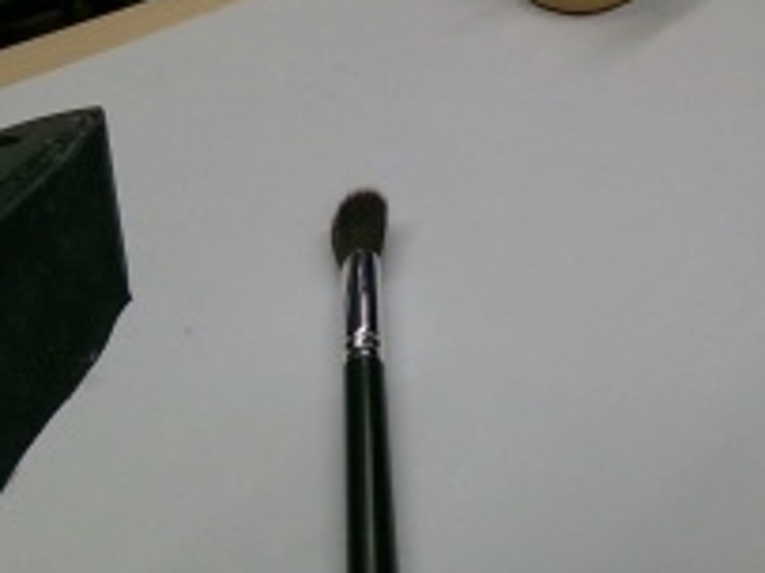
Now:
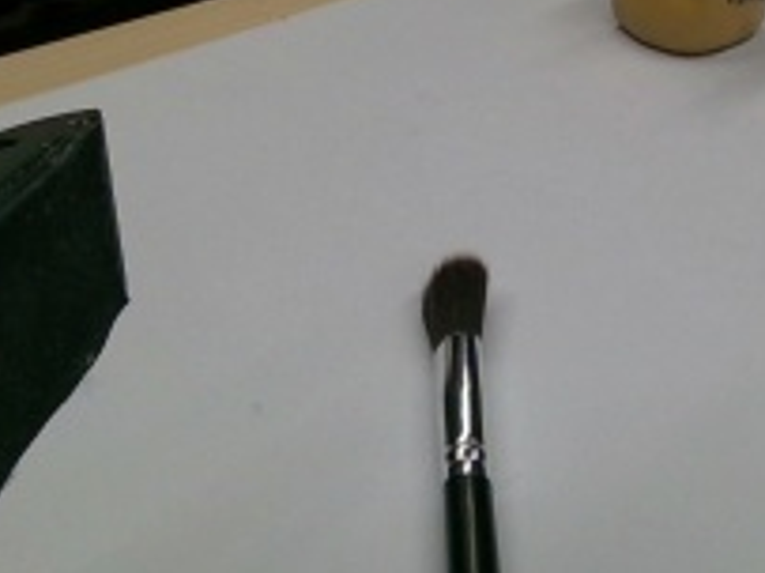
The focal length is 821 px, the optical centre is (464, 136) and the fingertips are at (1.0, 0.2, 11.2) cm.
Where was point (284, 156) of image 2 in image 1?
[214, 128]
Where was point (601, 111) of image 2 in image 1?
[502, 68]
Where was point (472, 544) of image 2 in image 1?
[367, 416]
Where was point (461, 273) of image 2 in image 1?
[361, 203]
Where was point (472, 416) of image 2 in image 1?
[370, 314]
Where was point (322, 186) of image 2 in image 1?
[247, 150]
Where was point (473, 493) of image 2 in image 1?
[368, 374]
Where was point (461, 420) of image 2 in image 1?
[360, 317]
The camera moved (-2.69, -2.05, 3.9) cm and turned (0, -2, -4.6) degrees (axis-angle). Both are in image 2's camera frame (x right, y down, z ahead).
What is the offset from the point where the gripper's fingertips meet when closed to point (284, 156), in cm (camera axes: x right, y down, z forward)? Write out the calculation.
Match in image 1: (214, 128)
Lens distortion: small
With the camera's turn undone = (214, 128) rotated by (0, 2, 4.6) degrees = (246, 109)
Disparity in y = 109 - 156 = -47 px
Pixels from centre = 109 - 136 = -27 px
Depth = (focal length * move down - pixels from centre * move ahead) / disparity = (821 * (-2.05) - (-27) * 3.9) / (-47) = (-1683.05 - (-105.3)) / (-47) = -1577.75 / (-47) = 33.6 cm
Right of the camera = (x - centre x) * depth / focal length = (284 - 464) * 33.6 / 821 = -7.4 cm
Down from the camera = (y - centre y) * depth / focal length = (156 - 136) * 33.6 / 821 = 0.8 cm
From the fingertips = (right, down, depth) - fingertips = (-7.4, 0.8, 33.6) - (1.0, 0.2, 11.2) = (-8.4, 0.6, 22.4) cm
Is that point where the fingertips would close? no
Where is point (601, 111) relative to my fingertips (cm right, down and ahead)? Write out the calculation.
Match in image 1: (502, 68)
Lens distortion: small
With the camera's turn undone = (502, 68) rotated by (0, 2, 4.6) degrees = (536, 72)
Disparity in x = 536 - 601 = -65 px
Pixels from centre = 536 - 464 = 72 px
Depth = (focal length * move right - pixels from centre * move ahead) / disparity = (821 * (-2.69) - 72 * 3.9) / (-65) = (-2208.49 - 280.8) / (-65) = -2489.29 / (-65) = 38.3 cm
Right of the camera = (x - centre x) * depth / focal length = (601 - 464) * 38.3 / 821 = 6.4 cm
Down from the camera = (y - centre y) * depth / focal length = (111 - 136) * 38.3 / 821 = -1.2 cm
From the fingertips = (right, down, depth) - fingertips = (6.4, -1.2, 38.3) - (1.0, 0.2, 11.2) = (5.4, -1.4, 27.1) cm
Is that point where the fingertips would close? no
